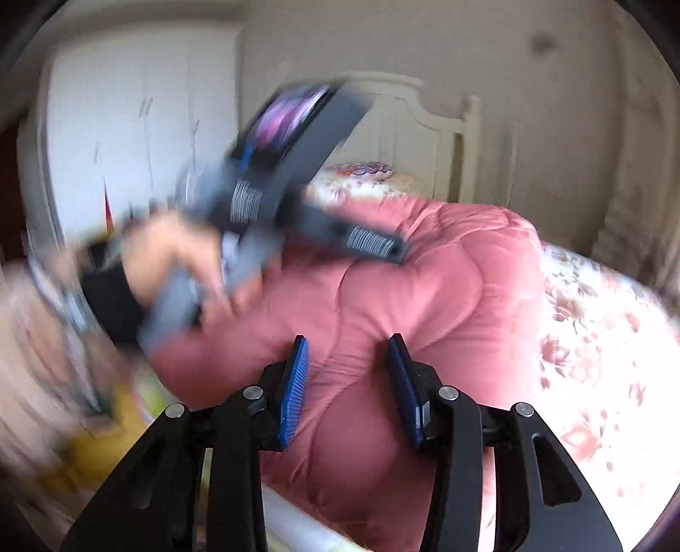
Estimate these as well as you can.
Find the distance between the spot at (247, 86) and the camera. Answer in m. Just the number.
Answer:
1.775
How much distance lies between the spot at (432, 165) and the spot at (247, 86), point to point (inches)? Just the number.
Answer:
73.3
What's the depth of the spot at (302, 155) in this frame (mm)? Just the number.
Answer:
154
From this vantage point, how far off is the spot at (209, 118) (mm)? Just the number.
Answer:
1744
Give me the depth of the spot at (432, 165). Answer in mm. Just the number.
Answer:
1150
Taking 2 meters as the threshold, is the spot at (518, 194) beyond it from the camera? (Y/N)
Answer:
N
